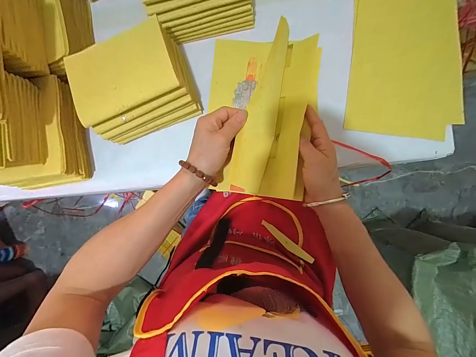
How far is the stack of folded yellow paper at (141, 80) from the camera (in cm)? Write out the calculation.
Edge pixels: (74, 105), (187, 61)
True size ≈ 18.9 cm
Apparent size = √((187 - 74)² + (105 - 61)²) = 121 px
Focal length ≈ 230 px
Depth = focal length · true size / apparent size = 230 · 18.9 / 121 = 35.9 cm
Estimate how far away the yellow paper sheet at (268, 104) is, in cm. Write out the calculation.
Edge pixels: (282, 16), (261, 196)
True size ≈ 25.7 cm
Apparent size = √((282 - 261)² + (196 - 16)²) = 181 px
Depth = focal length · true size / apparent size = 230 · 25.7 / 181 = 32.7 cm
